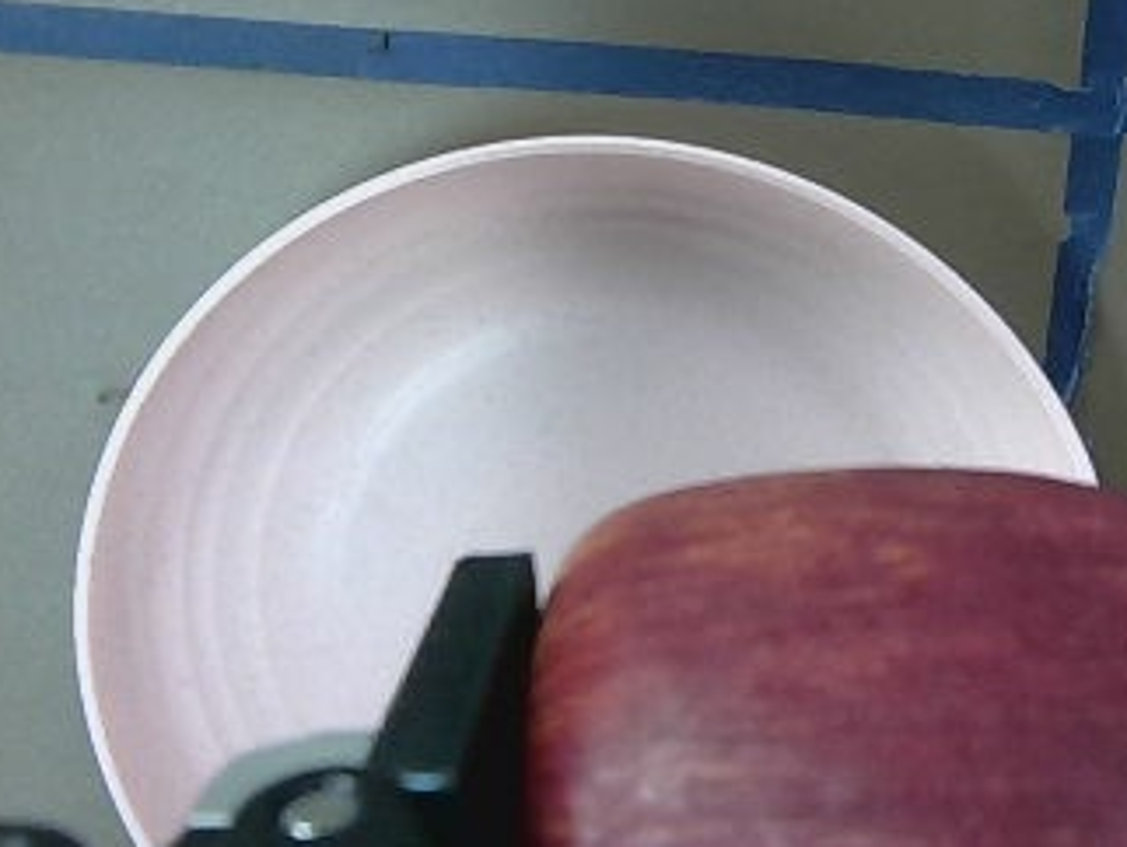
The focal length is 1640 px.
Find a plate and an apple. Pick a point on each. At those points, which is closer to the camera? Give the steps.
Plate: at (516, 341), depth ≈ 31.6 cm
Apple: at (936, 771), depth ≈ 12.1 cm
Compare the depths: 12.1 < 31.6
Answer: apple
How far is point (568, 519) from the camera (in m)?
0.324
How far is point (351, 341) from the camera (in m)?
0.311
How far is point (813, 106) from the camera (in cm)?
31.2
